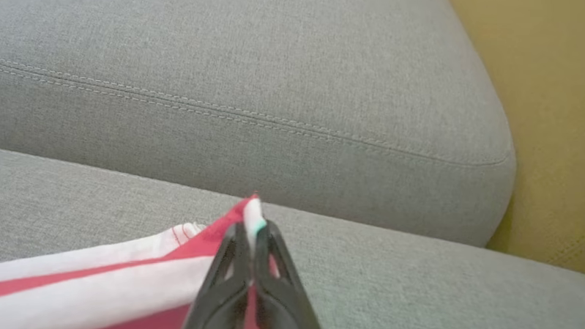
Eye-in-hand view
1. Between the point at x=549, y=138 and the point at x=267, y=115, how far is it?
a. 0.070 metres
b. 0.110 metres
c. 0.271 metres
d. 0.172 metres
c
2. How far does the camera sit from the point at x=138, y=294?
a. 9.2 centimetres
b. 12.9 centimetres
b
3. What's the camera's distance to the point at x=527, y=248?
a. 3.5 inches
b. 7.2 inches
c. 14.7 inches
c
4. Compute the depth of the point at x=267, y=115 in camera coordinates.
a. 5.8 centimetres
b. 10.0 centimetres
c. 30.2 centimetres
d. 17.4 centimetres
c
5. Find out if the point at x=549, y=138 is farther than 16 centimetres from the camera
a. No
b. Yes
b
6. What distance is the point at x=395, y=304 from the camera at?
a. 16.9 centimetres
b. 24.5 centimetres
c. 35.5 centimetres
a
